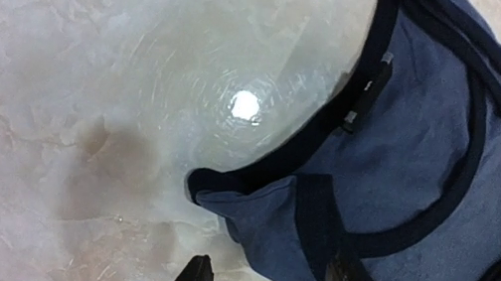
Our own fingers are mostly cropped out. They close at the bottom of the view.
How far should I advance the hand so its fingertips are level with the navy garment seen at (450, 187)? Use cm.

About 9.8 cm.

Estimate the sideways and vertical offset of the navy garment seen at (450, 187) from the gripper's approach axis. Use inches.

4.8 in to the right / 2.1 in down.

